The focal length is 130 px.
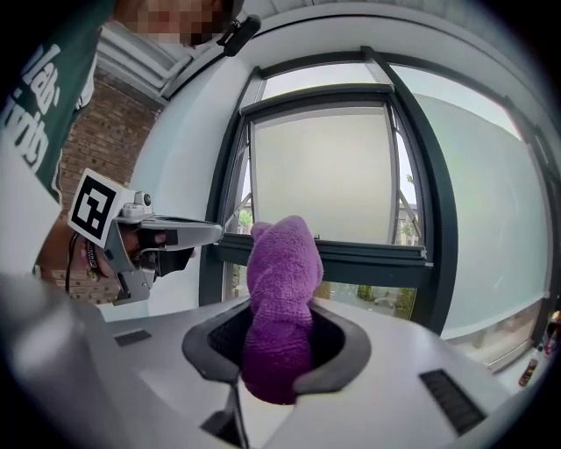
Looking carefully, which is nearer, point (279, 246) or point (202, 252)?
point (279, 246)

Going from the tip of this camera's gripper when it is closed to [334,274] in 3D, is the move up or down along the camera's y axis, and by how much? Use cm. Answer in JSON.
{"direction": "down", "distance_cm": 9.8}

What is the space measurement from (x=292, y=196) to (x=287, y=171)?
0.148m

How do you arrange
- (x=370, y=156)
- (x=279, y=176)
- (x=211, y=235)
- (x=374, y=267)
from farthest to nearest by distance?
(x=279, y=176), (x=370, y=156), (x=374, y=267), (x=211, y=235)

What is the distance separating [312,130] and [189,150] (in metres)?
0.618

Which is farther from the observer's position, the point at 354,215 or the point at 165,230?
the point at 354,215

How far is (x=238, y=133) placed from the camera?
62.9cm

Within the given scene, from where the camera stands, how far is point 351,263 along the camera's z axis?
36.9 centimetres

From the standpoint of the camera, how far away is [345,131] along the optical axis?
557mm

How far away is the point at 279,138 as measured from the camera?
0.695 metres

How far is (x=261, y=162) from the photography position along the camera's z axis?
75.4cm

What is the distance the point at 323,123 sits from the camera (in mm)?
590

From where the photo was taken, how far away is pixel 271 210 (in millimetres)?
766

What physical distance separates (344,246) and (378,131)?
2.059 ft

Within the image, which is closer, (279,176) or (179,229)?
(179,229)

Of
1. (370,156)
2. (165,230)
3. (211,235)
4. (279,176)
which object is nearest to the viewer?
(165,230)

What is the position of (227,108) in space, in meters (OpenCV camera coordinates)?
(-0.309, -0.691, 0.588)

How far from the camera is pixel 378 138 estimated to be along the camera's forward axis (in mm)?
501

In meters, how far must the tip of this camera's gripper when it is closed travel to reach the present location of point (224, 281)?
0.639

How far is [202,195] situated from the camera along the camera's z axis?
552 mm

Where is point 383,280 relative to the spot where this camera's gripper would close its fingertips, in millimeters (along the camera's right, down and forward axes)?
(322, 110, 224)

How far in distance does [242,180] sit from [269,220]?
0.949 feet

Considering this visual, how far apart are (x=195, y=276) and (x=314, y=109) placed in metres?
1.016

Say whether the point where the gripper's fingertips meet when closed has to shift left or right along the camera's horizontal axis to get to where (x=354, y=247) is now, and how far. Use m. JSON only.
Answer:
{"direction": "right", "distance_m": 0.229}

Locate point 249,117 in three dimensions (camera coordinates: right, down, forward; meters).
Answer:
(-0.183, -0.645, 0.636)

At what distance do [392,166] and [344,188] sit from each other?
27.3 cm

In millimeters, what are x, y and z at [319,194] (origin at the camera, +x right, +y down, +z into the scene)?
(199, -168, 655)
